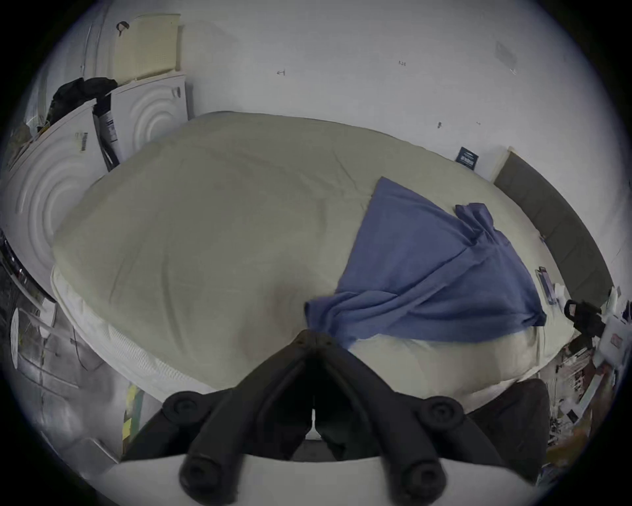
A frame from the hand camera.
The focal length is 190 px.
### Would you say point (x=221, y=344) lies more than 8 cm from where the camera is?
yes

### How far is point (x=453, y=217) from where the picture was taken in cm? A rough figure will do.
36 cm

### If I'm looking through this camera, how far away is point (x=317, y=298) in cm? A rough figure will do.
21 cm

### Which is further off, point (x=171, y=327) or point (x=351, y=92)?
point (x=351, y=92)

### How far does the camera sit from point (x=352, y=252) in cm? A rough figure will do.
25 cm

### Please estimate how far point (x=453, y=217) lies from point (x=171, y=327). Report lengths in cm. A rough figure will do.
55 cm

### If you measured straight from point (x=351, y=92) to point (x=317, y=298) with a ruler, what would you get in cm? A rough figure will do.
111 cm

